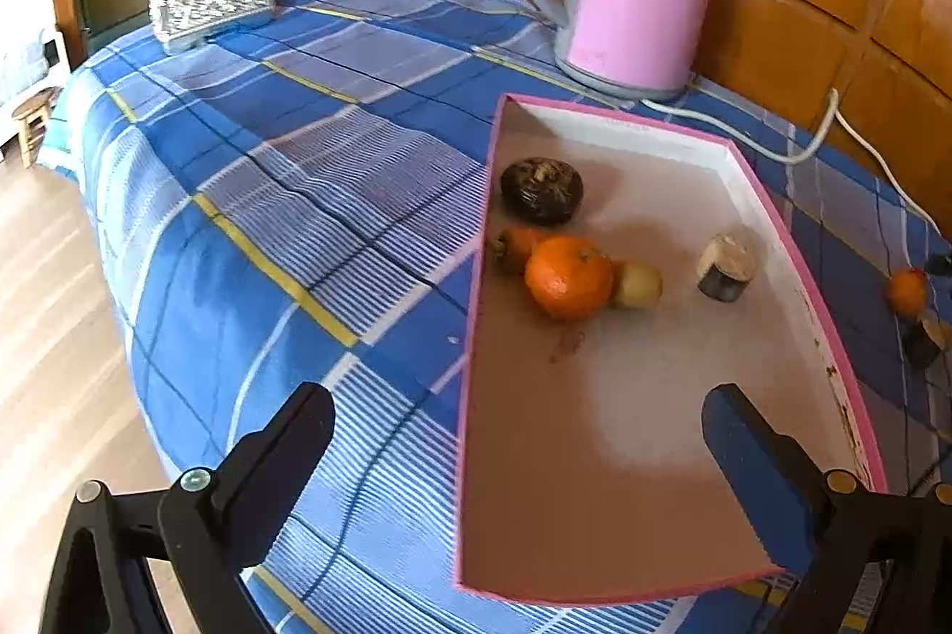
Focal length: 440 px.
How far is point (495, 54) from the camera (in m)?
0.426
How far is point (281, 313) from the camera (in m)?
0.183
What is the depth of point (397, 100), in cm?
33.7
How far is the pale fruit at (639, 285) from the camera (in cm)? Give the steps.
Actual size ≈ 2.1 cm
Edge pixels: (635, 309), (643, 264)
Apparent size = sqrt((643 - 635)^2 + (309 - 264)^2) = 46 px
Depth = focal length * actual size / apparent size = 440 * 2.1 / 46 = 20.1 cm
